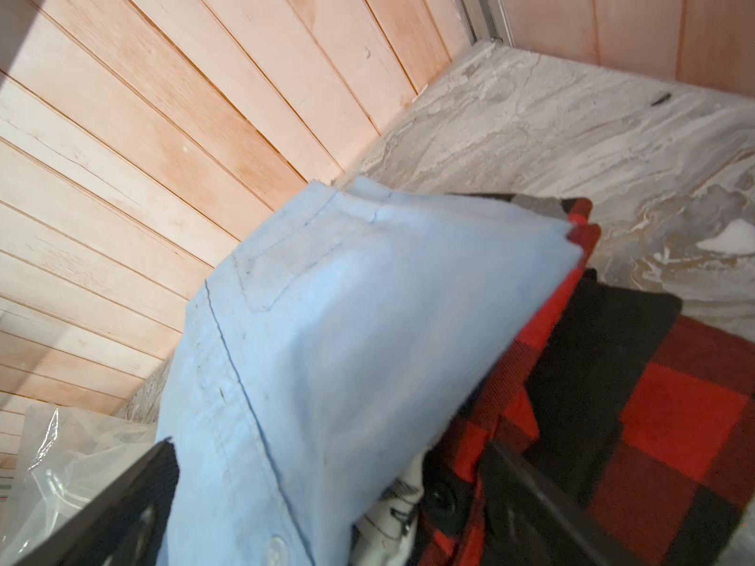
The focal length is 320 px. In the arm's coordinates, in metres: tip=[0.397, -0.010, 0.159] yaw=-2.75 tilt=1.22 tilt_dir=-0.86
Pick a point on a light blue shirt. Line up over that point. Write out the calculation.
Light blue shirt: at (357, 315)
Spot straight below the gripper: (400, 474)
Gap right in the image ≈ 0.005 m, ignoring height (the point only appears left of the landing spot because of the viewpoint)
Gap up in the image ≈ 0.049 m
Image right, in the arm's axes = (cos(yaw), sin(yaw)) = (cos(-2.75), sin(-2.75)) = (-0.924, -0.382)
Image up, in the arm's axes = (-sin(yaw), cos(yaw)) = (0.382, -0.924)
Move = gap right × image right + gap up × image up = 0.005 × (-0.924, -0.382) + 0.049 × (0.382, -0.924) = (0.014, -0.047) m
Target = tip + move = (0.397, -0.010) + (0.014, -0.047) = (0.411, -0.057) m
Length of the move = √(0.014² + (-0.047)²) = 0.049 m
Already lined up (within 0.02 m)? 0.049 ≥ 0.02, so no
